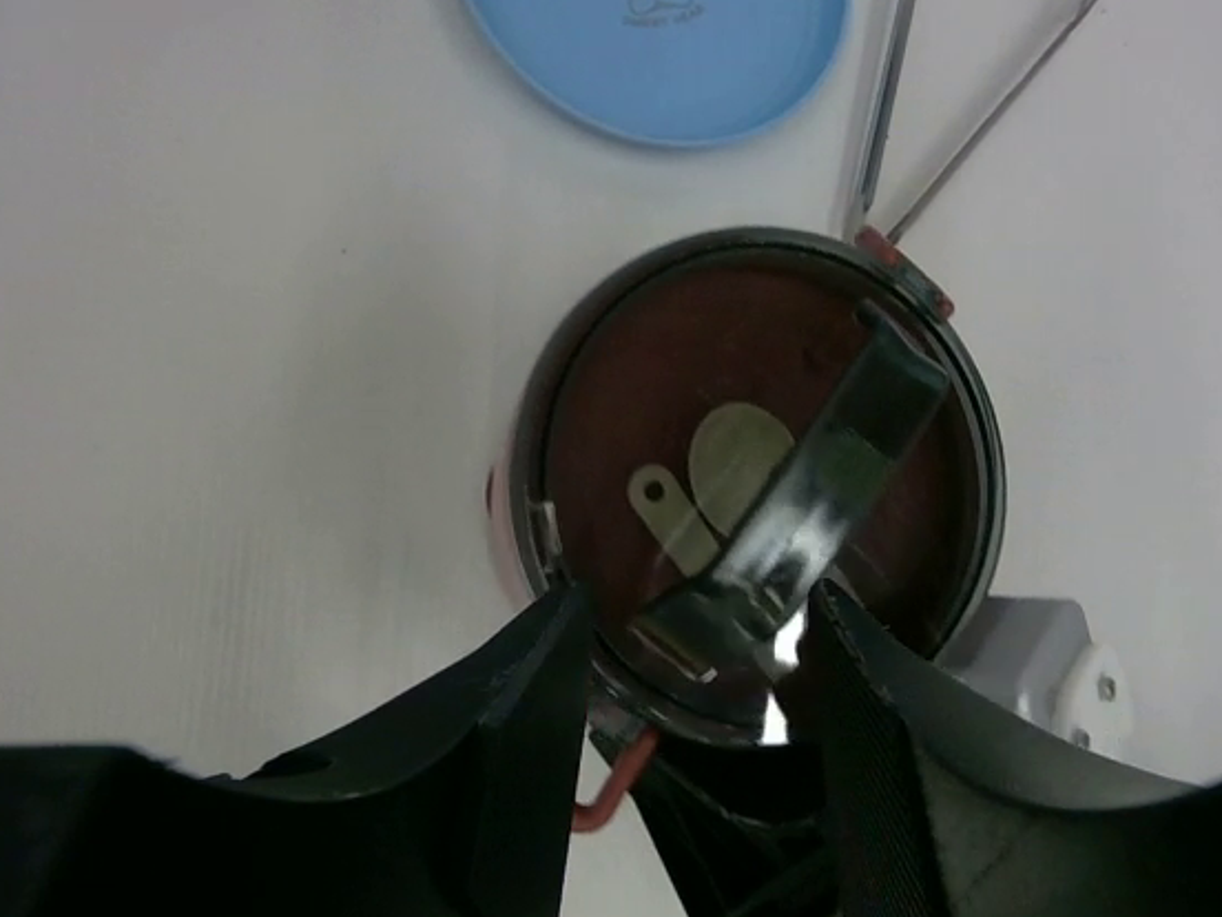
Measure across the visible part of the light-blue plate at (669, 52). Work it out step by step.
True size ≈ 16.6 cm
Edge pixels: (501, 53), (835, 53)
Size in the image = 835 - 501 = 334 px
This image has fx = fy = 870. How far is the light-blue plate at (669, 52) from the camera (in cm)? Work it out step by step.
Distance = focal length × true size / size in the image = 870 × 16.6 / 334 = 43.2 cm
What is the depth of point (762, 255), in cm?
24.0
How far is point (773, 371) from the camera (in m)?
0.241
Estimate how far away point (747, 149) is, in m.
0.439
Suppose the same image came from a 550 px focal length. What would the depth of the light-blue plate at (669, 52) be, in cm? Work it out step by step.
Distance = focal length × true size / size in the image = 550 × 16.6 / 334 = 27.3 cm
